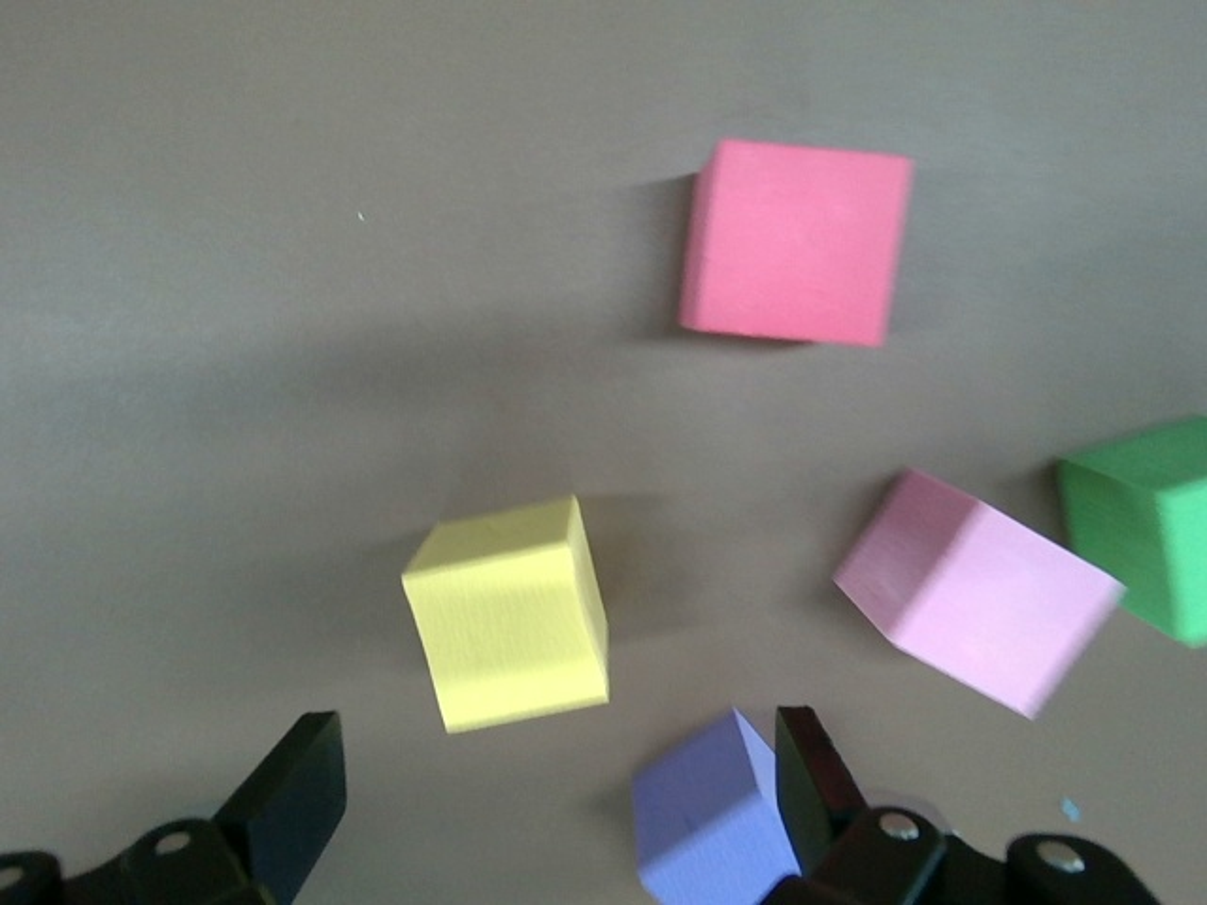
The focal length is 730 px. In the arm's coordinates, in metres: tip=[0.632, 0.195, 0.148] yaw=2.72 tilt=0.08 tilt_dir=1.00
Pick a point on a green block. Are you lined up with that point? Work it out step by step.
Green block: pixel (1141, 525)
Where the gripper would land: (576, 583)
Error right in the image ≈ 0.208 m
Error up in the image ≈ 0.010 m
Image right, in the arm's axes = (cos(yaw), sin(yaw)) = (cos(2.72), sin(2.72)) = (-0.912, 0.409)
Image up, in the arm's axes = (-sin(yaw), cos(yaw)) = (-0.409, -0.912)
Move = error right × image right + error up × image up = 0.208 × (-0.912, 0.409) + 0.010 × (-0.409, -0.912) = (-0.194, 0.076) m
Target = tip + move = (0.632, 0.195) + (-0.194, 0.076) = (0.438, 0.271) m
Length of the move = √((-0.194)² + 0.076²) = 0.208 m
Lined up (within 0.02 m)? 0.208 ≥ 0.02, so no
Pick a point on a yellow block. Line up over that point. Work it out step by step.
Yellow block: pixel (510, 613)
Where the gripper would land: (576, 583)
Error right in the image ≈ -0.023 m
Error up in the image ≈ -0.010 m
Image right, in the arm's axes = (cos(yaw), sin(yaw)) = (cos(2.72), sin(2.72)) = (-0.912, 0.409)
Image up, in the arm's axes = (-sin(yaw), cos(yaw)) = (-0.409, -0.912)
Move = error right × image right + error up × image up = -0.023 × (-0.912, 0.409) + (-0.010) × (-0.409, -0.912) = (0.025, 0.000) m
Target = tip + move = (0.632, 0.195) + (0.025, 0.000) = (0.657, 0.195) m
Length of the move = √(0.025² + 0.000²) = 0.025 m
Lined up already (within 0.02 m)? 0.025 ≥ 0.02, so no
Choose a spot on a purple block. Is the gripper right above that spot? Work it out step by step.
Purple block: pixel (708, 821)
Where the gripper would land: (576, 583)
Error right in the image ≈ 0.048 m
Error up in the image ≈ -0.105 m
Image right, in the arm's axes = (cos(yaw), sin(yaw)) = (cos(2.72), sin(2.72)) = (-0.912, 0.409)
Image up, in the arm's axes = (-sin(yaw), cos(yaw)) = (-0.409, -0.912)
Move = error right × image right + error up × image up = 0.048 × (-0.912, 0.409) + (-0.105) × (-0.409, -0.912) = (-0.001, 0.115) m
Target = tip + move = (0.632, 0.195) + (-0.001, 0.115) = (0.631, 0.310) m
Length of the move = √((-0.001)² + 0.115²) = 0.115 m
Lined up (within 0.02 m)? 0.115 ≥ 0.02, so no
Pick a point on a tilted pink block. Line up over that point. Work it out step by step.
Tilted pink block: pixel (977, 589)
Where the gripper would land: (576, 583)
Error right in the image ≈ 0.142 m
Error up in the image ≈ -0.009 m
Image right, in the arm's axes = (cos(yaw), sin(yaw)) = (cos(2.72), sin(2.72)) = (-0.912, 0.409)
Image up, in the arm's axes = (-sin(yaw), cos(yaw)) = (-0.409, -0.912)
Move = error right × image right + error up × image up = 0.142 × (-0.912, 0.409) + (-0.009) × (-0.409, -0.912) = (-0.126, 0.066) m
Target = tip + move = (0.632, 0.195) + (-0.126, 0.066) = (0.506, 0.261) m
Length of the move = √((-0.126)² + 0.066²) = 0.142 m
Lined up already (within 0.02 m)? 0.142 ≥ 0.02, so no
